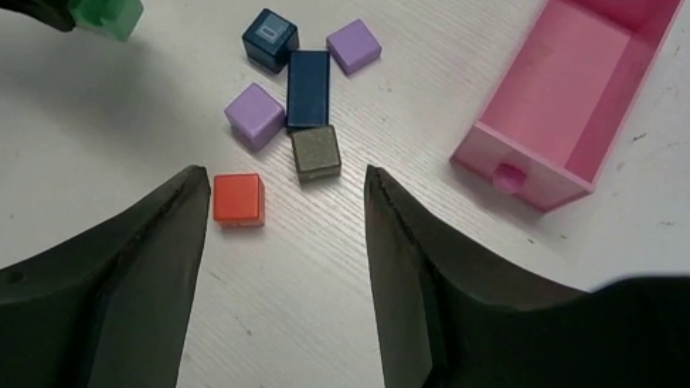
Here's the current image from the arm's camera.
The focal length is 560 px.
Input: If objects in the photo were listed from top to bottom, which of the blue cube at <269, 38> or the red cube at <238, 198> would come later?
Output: the red cube
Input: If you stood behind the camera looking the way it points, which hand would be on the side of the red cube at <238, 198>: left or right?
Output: left
